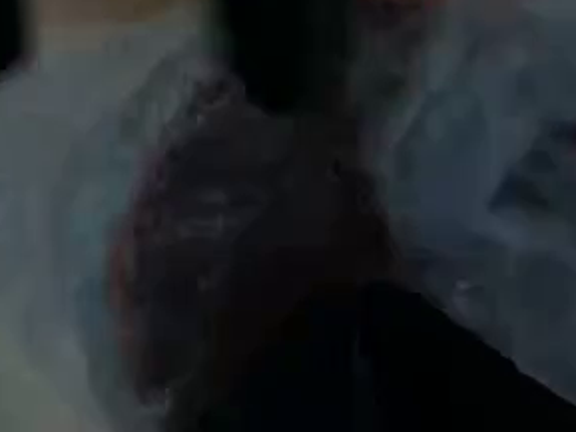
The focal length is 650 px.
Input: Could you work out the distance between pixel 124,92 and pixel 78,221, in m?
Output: about 0.039 meters
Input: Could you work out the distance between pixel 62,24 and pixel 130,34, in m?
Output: about 0.019 meters
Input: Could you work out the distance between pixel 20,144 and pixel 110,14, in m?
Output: about 0.045 meters
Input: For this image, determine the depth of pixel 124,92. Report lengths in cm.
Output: about 18.1 centimeters
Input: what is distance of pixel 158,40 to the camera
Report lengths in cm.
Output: about 18.2 centimeters
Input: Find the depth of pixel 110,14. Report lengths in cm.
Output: about 18.1 centimeters
